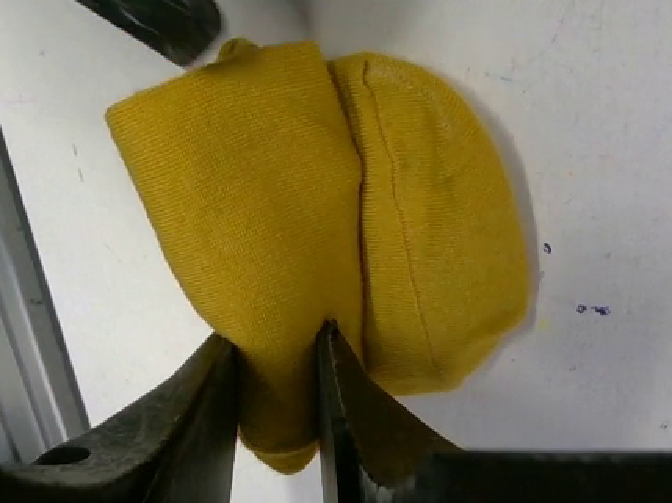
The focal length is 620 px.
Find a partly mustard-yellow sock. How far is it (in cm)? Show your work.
Position in the image: (310, 199)
Edges: (185, 289), (497, 156)
Apparent span = √((497 − 185)² + (289 − 156)²) = 339 px
Real span ≈ 6.9 cm
Depth = focal length × real span ÷ apparent span = 620 × 6.9 ÷ 339 = 12.6 cm
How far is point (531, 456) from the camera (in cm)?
3.4
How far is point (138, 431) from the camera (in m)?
0.085
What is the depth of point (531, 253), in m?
0.130
